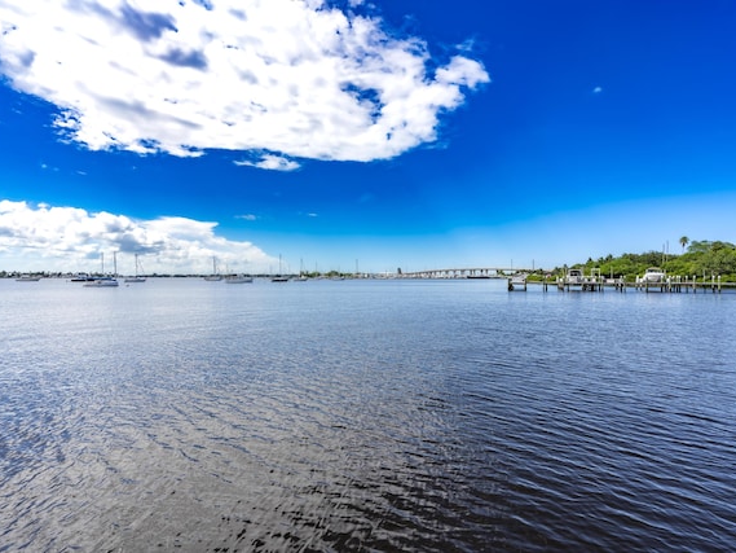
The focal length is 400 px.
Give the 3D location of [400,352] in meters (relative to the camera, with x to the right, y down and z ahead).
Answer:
(2.73, 6.55, 34.39)

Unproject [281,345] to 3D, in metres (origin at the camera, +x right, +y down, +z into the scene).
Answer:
(-8.15, 6.50, 37.78)

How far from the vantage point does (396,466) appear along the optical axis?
1390 centimetres

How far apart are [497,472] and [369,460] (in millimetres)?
4331

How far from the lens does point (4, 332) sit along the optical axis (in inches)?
1844

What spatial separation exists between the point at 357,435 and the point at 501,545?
7.62 meters

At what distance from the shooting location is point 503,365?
1135 inches

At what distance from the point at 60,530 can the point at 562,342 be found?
126 feet

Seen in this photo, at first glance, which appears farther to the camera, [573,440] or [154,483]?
[573,440]

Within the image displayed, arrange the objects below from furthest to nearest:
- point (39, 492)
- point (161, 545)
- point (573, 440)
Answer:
1. point (573, 440)
2. point (39, 492)
3. point (161, 545)

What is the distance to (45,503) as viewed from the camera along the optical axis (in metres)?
11.7

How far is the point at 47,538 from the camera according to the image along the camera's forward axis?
10.2m

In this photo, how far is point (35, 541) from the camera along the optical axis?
1000 centimetres

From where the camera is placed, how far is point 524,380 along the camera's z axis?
24773 mm

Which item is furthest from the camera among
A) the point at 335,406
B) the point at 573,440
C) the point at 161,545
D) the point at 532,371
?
the point at 532,371

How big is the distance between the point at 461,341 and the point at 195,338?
27.3 meters

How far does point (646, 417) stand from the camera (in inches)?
710

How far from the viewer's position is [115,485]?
12758 mm

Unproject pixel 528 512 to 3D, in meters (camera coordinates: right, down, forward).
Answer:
(4.38, 6.46, 11.13)

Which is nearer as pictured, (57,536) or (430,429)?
(57,536)

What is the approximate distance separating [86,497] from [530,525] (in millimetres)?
12803

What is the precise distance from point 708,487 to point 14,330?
6388cm
